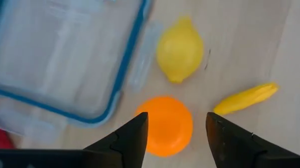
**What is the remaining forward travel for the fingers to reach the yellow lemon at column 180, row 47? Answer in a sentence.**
The axial distance from the jaws to the yellow lemon at column 180, row 47 is 4 centimeters.

